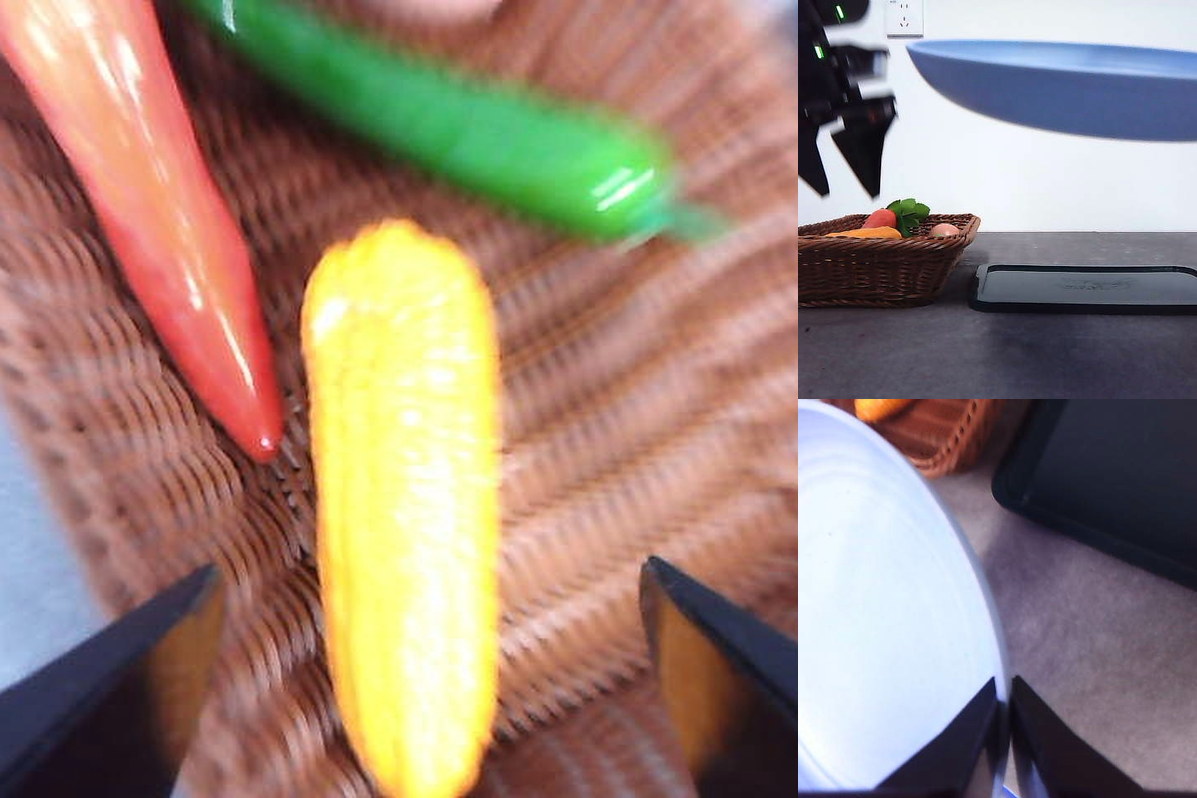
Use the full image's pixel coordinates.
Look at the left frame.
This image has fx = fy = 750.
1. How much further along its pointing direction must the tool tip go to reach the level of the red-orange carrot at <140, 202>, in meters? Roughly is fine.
Around 0.09m forward.
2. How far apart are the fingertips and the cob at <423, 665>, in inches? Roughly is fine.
I'd put it at 2in.
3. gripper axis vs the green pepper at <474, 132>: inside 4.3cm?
Nope
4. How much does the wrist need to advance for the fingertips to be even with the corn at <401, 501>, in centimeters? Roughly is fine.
Approx. 5cm.
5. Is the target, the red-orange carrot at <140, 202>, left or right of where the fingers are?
left
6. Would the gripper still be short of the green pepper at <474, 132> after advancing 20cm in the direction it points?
Nope
